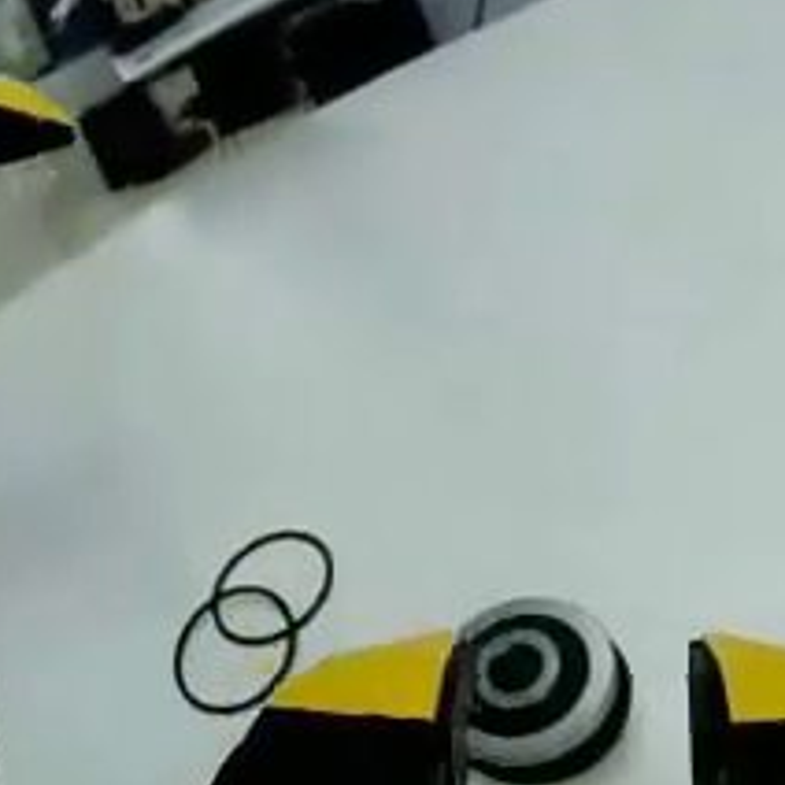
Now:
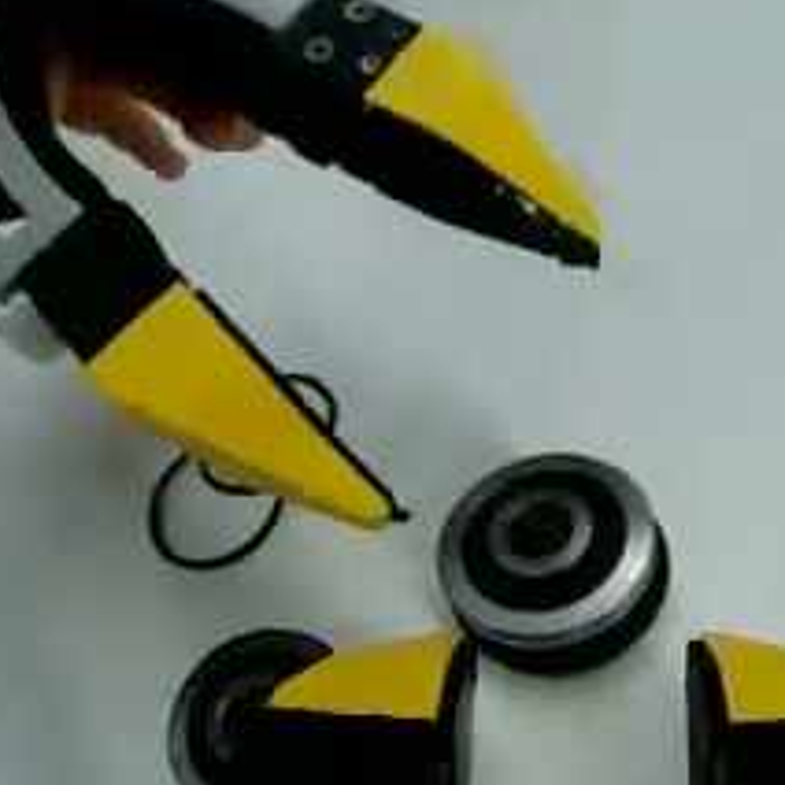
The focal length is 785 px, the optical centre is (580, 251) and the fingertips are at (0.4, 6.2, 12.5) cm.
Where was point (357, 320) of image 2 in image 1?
[346, 465]
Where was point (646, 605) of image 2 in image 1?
[612, 721]
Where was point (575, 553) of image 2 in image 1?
[546, 686]
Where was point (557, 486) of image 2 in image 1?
[529, 628]
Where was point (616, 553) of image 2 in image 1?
[582, 683]
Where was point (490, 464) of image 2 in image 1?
[475, 606]
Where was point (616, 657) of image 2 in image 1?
[587, 768]
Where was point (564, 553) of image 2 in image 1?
[537, 687]
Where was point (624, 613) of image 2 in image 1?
[593, 730]
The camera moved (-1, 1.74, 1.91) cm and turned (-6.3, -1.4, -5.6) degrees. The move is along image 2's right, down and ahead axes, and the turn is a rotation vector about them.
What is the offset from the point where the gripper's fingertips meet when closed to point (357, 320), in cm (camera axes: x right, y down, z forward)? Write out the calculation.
Match in image 1: (346, 465)
Lens distortion: too large to triangulate
Depth by eye ≈ 23.3 cm
Right of the camera ≈ -6.8 cm
Down from the camera ≈ 2.1 cm
Offset = (right, down, depth) - fingertips = (-6.8, 2.1, 23.3) - (0.4, 6.2, 12.5) = (-7.2, -4.1, 10.8) cm
Would the fingertips close on that exact spot? no
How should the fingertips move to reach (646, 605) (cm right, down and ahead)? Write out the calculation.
Match in image 1: (612, 721)
Lens distortion: too large to triangulate
Depth by eye ≈ 13.2 cm
Right of the camera ≈ 1.2 cm
Down from the camera ≈ 6.4 cm
Offset = (right, down, depth) - fingertips = (1.2, 6.4, 13.2) - (0.4, 6.2, 12.5) = (0.8, 0.2, 0.7) cm
Would the fingertips close on that exact spot? maybe
